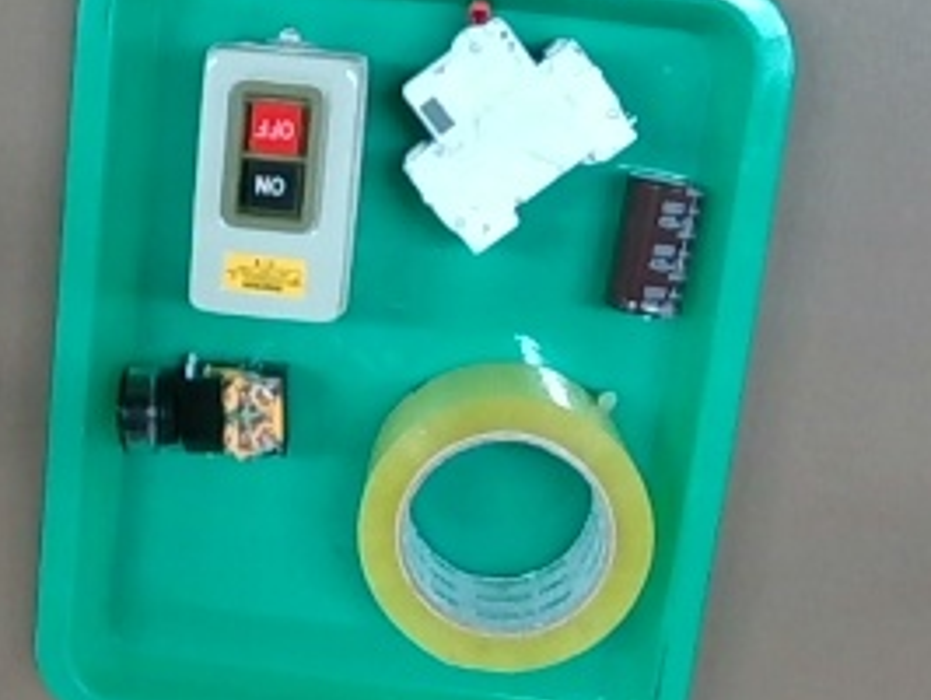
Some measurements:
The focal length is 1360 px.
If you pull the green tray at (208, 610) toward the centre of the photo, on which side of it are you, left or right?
right
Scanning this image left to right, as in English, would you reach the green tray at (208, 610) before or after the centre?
before
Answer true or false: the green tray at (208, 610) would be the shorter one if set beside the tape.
false
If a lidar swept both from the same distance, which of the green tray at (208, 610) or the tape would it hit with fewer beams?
the tape
